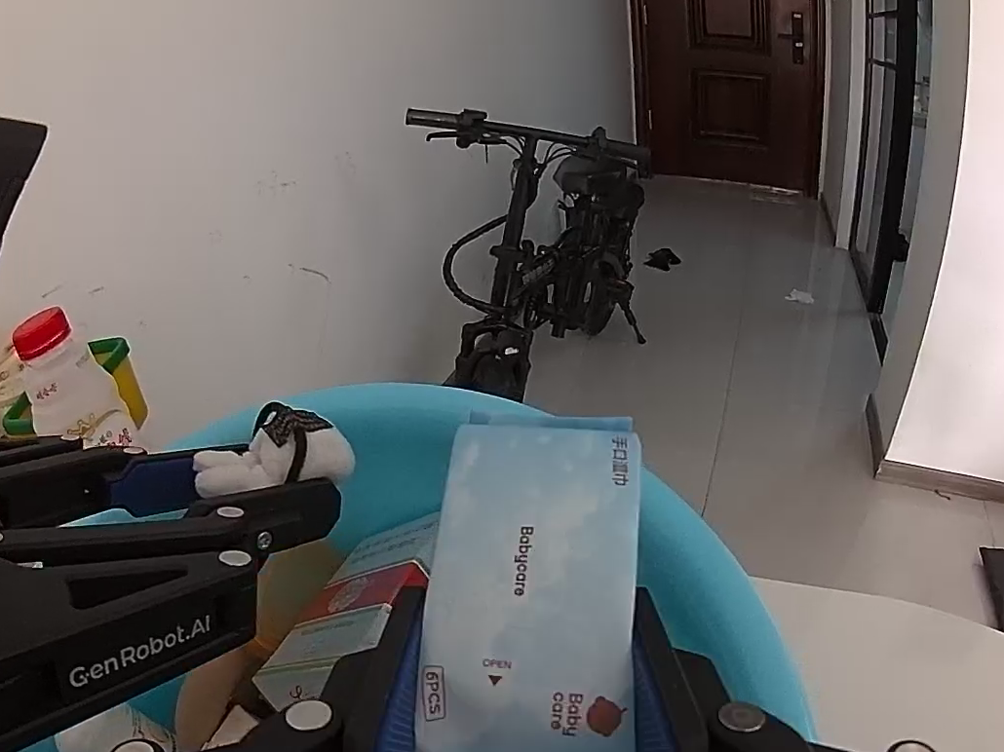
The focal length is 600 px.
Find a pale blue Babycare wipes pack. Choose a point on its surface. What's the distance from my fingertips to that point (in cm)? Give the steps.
Where the fingertips would meet: at (521, 614), depth ≈ 12.9 cm
Pale blue Babycare wipes pack: at (527, 620), depth ≈ 10.3 cm
Ahead = object depth - fingertip depth = 10.3 - 12.9 = -2.6 cm
Right of the fingertips ≈ 0.1 cm
Down from the fingertips ≈ -0.6 cm
Total distance = √(ahead² + right² + down²) = √((-2.6)² + 0.1² + (-0.6)²) = 2.7 cm
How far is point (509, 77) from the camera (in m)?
1.744
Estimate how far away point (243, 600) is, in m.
0.110
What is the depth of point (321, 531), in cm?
17.4
